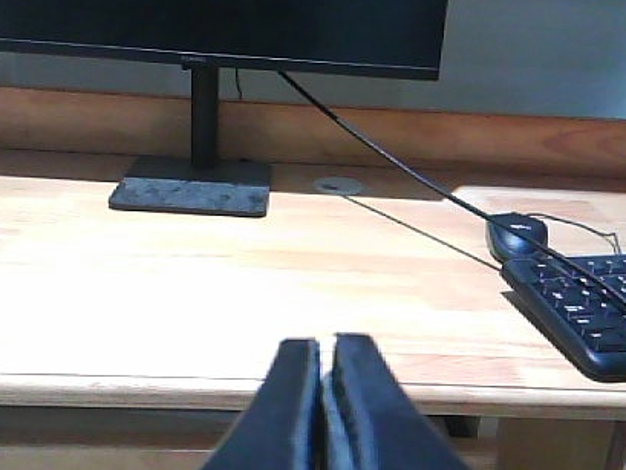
**Question:** Tell me: pixel (450, 276) or pixel (167, 363), which is nearer the camera?
**Answer:** Pixel (167, 363).

**Question:** Where along the depth axis is pixel (383, 466), counting from the camera, in centimeters?
**Answer:** 8.2 cm.

**Question:** Check if pixel (115, 195) is closer to camera than pixel (117, 322).
**Answer:** No.

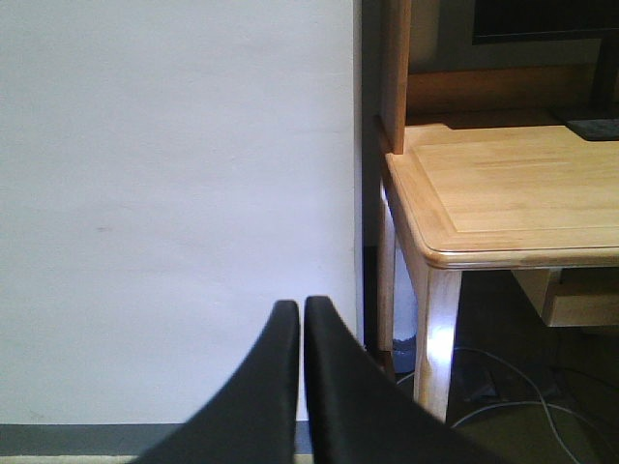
**Question:** Tell me: the desk near (512, 194) or the bare white wall near (175, 194), which is nearer the camera?
**Answer:** The desk.

**Question:** Where along the depth axis is pixel (234, 97), counting from the camera, in centimeters?
**Answer:** 73.9 cm.

**Question:** Check if pixel (514, 94) is closer to camera than pixel (462, 146).
**Answer:** No.

